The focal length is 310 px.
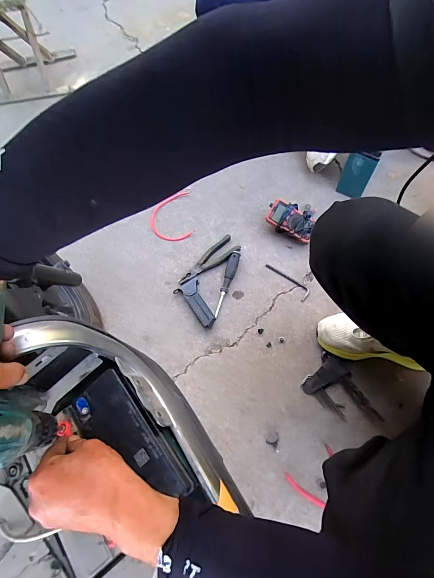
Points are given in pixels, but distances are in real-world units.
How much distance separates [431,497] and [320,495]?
33.4 centimetres

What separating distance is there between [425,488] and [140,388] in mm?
350

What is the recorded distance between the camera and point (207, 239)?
0.881 metres

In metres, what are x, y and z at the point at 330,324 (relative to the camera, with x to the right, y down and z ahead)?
(0.259, 0.080, 0.695)

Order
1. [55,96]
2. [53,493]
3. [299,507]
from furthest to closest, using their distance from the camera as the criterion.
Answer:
[55,96] → [299,507] → [53,493]

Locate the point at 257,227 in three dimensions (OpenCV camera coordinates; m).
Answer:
(0.120, -0.181, 0.891)

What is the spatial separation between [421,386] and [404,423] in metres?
0.095

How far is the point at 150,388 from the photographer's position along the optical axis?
1.413 ft

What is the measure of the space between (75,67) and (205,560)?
4.672ft

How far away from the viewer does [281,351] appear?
732 millimetres

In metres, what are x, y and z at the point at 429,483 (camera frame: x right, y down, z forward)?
(0.241, 0.220, 0.347)

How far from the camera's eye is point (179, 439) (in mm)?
400

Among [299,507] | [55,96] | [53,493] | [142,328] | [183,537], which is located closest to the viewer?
[183,537]

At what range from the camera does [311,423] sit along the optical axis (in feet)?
2.171

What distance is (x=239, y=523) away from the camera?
0.910ft

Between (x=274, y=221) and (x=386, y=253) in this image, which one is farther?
(x=274, y=221)

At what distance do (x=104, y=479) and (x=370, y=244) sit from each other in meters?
0.372

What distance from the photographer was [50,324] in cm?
35.7

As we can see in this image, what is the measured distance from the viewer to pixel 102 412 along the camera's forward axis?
0.393 meters

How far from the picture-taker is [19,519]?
1.198 ft

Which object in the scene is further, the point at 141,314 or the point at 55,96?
the point at 55,96

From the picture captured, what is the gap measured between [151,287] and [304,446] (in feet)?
1.726

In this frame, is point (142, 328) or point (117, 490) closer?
point (117, 490)
